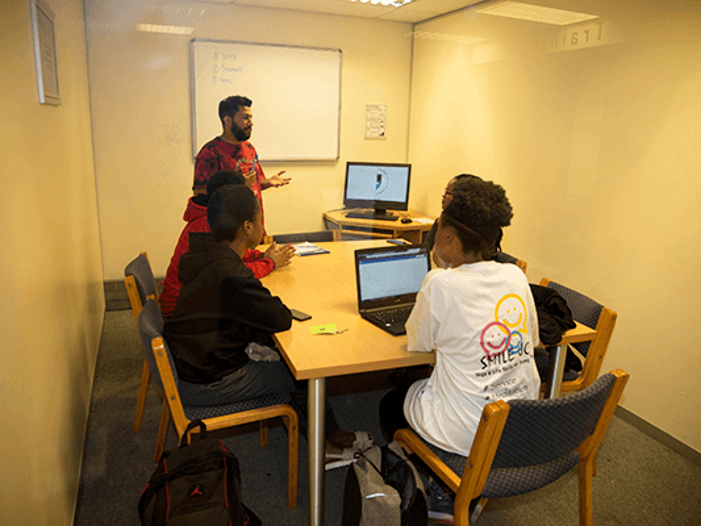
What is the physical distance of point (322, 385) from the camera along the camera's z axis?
1.70m

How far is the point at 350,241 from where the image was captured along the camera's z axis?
357cm

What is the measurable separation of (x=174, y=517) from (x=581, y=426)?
1.21m

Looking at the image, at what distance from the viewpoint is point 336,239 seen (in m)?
3.55

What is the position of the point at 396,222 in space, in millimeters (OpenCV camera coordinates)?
(382, -332, 4094)

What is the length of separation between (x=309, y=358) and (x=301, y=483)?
862 millimetres

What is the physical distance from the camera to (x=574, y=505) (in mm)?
2157

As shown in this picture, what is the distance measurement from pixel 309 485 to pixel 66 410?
1.04m

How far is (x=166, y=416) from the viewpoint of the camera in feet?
7.56

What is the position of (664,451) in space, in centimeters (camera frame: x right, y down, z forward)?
(167, 100, 261)

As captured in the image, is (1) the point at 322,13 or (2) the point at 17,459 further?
(1) the point at 322,13

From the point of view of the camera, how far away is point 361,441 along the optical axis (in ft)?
6.86

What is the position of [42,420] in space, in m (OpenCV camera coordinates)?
(-0.97, 0.50, 1.57)

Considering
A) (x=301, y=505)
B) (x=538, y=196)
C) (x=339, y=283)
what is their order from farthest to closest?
(x=538, y=196) → (x=339, y=283) → (x=301, y=505)

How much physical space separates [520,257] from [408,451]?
2333 mm

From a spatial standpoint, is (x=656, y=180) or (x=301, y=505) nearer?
(x=301, y=505)

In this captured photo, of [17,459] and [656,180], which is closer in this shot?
[17,459]

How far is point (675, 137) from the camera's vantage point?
2.53m

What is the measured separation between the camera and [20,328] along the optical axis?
4.57 feet

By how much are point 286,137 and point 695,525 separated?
3721 mm

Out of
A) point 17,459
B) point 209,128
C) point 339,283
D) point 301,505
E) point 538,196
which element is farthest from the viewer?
point 209,128

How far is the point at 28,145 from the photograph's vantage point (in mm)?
1721

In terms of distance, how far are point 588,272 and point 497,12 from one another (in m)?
2.05
